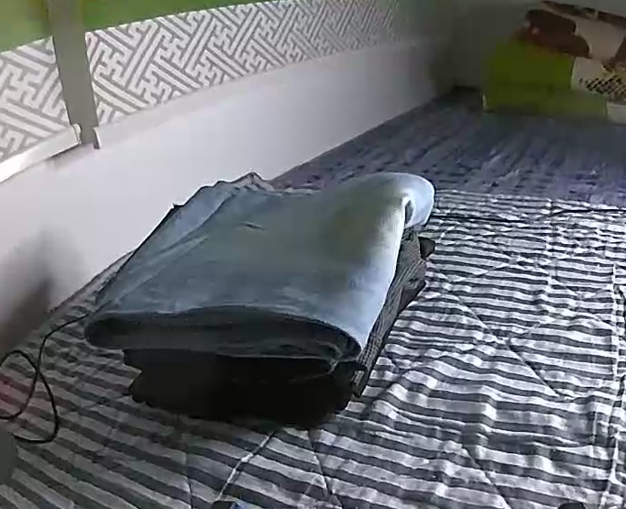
camera-to-point column 382, row 104 distance (millimetres) = 884
Distance (point column 245, row 13, point column 493, row 162) (millimetres) = 347
point column 441, row 61 z-depth (millimetres) = 991
Distance (point column 539, row 137, point column 537, row 322) (millimetres) = 462
depth order point column 245, row 13 vs point column 537, row 322 - farther = point column 245, row 13
distance from camera to point column 156, row 239 (millimetres) = 396
distance from camera to point column 493, row 162 (millimetres) = 673
